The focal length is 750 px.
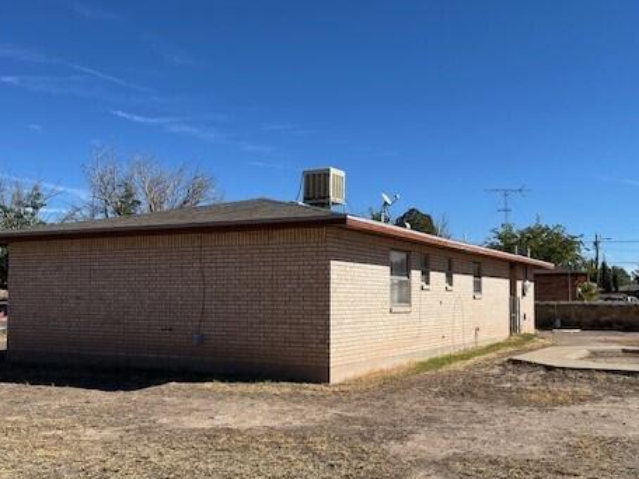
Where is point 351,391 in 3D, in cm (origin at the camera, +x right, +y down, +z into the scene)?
(49, 236, 1152)

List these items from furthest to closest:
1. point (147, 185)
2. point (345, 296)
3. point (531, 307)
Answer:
point (147, 185) > point (531, 307) > point (345, 296)

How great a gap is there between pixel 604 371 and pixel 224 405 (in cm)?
746

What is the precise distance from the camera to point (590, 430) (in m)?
8.36

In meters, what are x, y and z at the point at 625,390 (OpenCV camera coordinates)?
(4.91, 2.42, 11.88)

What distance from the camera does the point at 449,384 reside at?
41.0ft

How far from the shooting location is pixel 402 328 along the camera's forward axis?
15263mm

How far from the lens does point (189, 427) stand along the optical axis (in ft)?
27.4

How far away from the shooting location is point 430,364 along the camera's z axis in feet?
50.6

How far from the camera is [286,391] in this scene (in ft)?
37.3

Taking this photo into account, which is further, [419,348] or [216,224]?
[419,348]

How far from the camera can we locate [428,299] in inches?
652

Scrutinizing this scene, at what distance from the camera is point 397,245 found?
591 inches

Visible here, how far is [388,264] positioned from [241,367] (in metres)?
3.56

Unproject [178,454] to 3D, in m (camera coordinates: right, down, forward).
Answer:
(-1.32, 2.01, 6.94)

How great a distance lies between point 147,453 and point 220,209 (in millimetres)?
8644

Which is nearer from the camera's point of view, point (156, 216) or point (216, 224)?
point (216, 224)

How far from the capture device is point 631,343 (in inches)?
875

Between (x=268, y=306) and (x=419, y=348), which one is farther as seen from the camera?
(x=419, y=348)

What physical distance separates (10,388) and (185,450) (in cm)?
575

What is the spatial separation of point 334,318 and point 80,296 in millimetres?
5767

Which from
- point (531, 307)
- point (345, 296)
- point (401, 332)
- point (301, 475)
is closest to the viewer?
point (301, 475)

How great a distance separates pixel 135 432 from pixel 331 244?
5.37 metres
